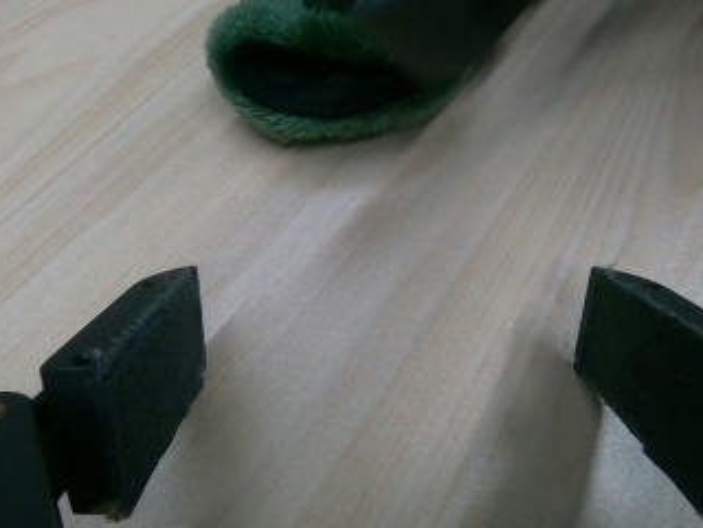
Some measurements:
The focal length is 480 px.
Query: Need depth of pixel (x=460, y=183) from the camera. In cm, please. Reply in plain English.
Result: Pixel (x=460, y=183) appears at a camera distance of 12.7 cm.
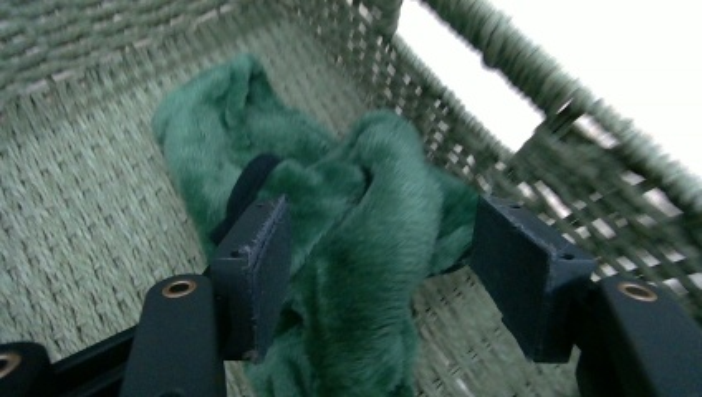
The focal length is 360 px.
Query: Need depth of pixel (x=15, y=167) from the camera. In cm, please. Reply in plain English.
Result: Pixel (x=15, y=167) appears at a camera distance of 21.9 cm.
